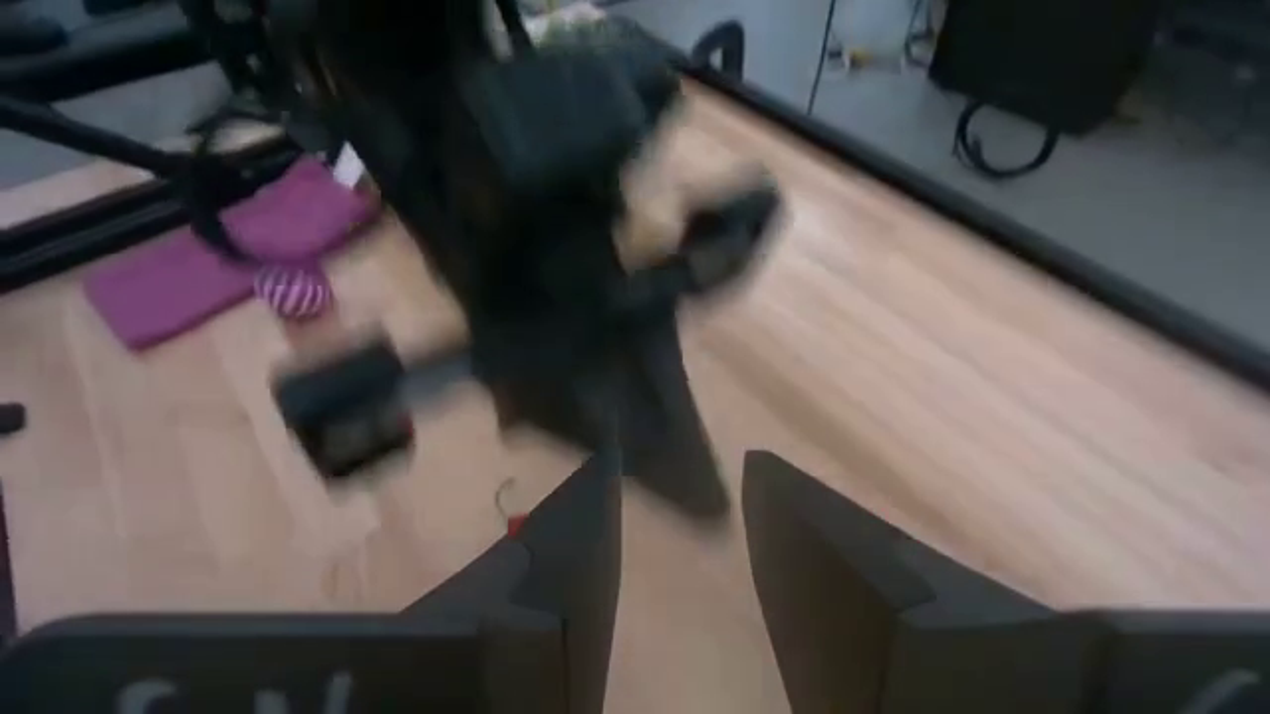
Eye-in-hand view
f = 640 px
Operator: Planning a pinch grasp: is the pink ball narrower than the 2 centimetres finger gap?
Robot: no
Operator: What is the distance between the camera and the pink ball?
Robot: 50.1 centimetres
